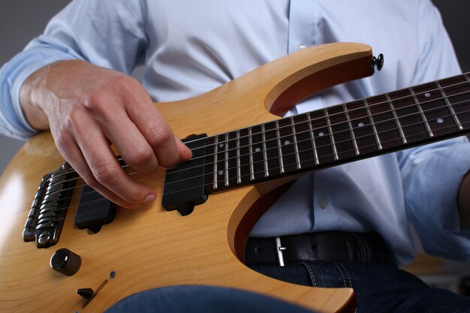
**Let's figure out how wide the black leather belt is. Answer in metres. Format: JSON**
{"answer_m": 0.03}

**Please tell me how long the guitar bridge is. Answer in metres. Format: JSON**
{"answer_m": 0.11}

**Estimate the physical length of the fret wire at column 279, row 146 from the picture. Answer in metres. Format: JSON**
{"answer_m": 0.06}

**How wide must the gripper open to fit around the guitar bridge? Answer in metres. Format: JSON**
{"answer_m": 0.04}

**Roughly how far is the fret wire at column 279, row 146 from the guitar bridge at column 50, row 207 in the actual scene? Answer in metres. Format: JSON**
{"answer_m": 0.29}

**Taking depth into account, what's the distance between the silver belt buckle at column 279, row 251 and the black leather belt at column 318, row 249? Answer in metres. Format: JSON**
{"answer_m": 0.05}

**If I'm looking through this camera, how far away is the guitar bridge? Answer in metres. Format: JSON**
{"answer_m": 0.62}

